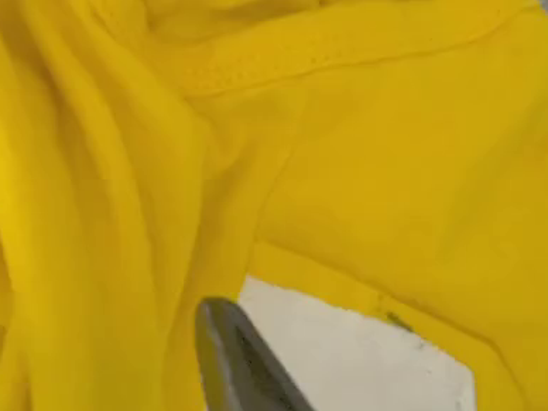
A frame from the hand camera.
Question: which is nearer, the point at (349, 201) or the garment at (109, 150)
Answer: garment at (109, 150)

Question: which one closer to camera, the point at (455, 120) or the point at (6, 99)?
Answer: point at (6, 99)

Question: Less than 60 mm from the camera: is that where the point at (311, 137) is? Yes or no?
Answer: No.

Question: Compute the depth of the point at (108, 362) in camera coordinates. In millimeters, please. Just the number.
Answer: 118

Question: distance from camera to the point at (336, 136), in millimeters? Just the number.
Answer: 157

